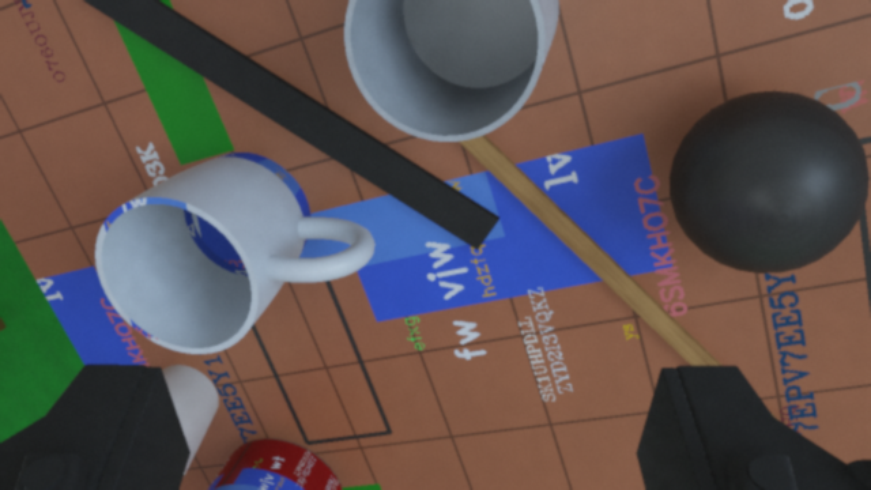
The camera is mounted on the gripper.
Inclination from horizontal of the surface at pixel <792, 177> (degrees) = 23
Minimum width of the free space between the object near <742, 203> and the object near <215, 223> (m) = 0.122
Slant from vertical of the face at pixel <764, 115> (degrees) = 25
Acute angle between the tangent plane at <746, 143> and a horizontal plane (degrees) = 50
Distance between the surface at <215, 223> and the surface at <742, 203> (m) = 0.191
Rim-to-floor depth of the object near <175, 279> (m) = 0.065
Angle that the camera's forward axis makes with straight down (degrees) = 28
